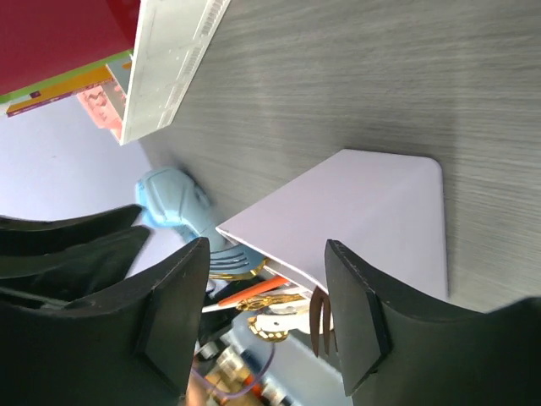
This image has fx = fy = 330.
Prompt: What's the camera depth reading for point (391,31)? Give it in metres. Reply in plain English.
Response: The depth is 0.205 meters.

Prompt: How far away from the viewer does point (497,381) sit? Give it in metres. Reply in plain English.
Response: Looks like 0.041 meters.

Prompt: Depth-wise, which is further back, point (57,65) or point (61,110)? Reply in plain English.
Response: The more distant is point (61,110).

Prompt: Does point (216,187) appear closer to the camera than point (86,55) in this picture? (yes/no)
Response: No.

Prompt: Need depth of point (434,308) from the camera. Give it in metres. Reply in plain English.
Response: Around 0.069 meters.

